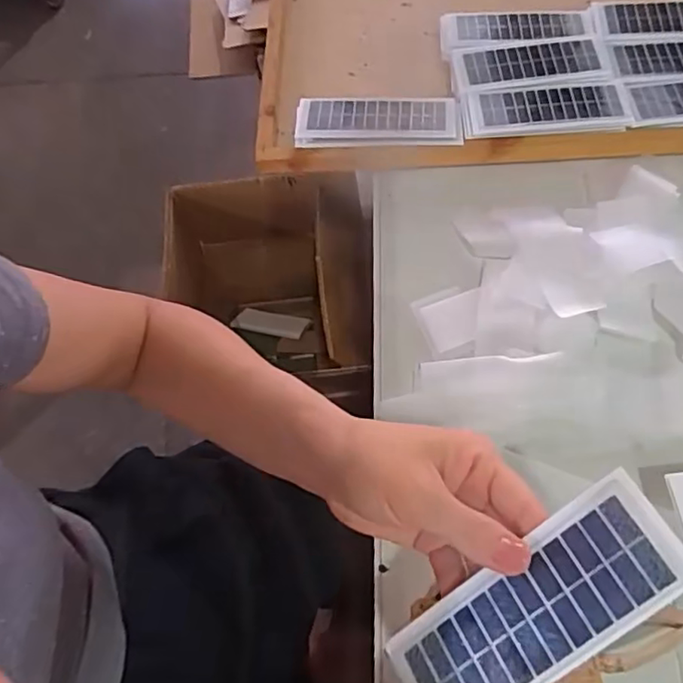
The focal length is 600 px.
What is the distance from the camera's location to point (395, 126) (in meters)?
0.54

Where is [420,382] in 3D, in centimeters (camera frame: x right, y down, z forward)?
(6.3, 2.9, 45.6)

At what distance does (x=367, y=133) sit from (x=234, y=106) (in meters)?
1.34

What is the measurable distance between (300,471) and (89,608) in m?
0.21

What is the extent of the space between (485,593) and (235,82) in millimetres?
1705

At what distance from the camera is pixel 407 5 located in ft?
2.10

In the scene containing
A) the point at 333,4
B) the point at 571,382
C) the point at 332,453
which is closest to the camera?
the point at 332,453

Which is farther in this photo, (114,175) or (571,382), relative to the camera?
(114,175)

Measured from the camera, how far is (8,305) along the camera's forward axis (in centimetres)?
32.0

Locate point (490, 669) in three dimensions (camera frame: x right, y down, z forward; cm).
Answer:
(6.7, 14.2, 26.6)

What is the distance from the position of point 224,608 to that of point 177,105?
5.408 ft

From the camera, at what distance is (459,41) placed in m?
0.56

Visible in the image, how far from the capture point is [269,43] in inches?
24.41

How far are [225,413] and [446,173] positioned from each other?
30.1 cm

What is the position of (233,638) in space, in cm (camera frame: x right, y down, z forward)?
(-7.4, 21.4, 47.2)

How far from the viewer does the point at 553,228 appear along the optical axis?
48.1 cm

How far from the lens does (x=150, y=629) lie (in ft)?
1.51

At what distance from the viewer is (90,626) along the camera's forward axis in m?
0.43

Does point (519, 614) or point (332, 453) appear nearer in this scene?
point (519, 614)

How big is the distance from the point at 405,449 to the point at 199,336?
0.18 meters

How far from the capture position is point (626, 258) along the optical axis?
447 mm

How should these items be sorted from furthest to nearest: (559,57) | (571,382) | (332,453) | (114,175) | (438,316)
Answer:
(114,175)
(559,57)
(438,316)
(571,382)
(332,453)

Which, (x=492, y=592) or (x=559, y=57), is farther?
(x=559, y=57)
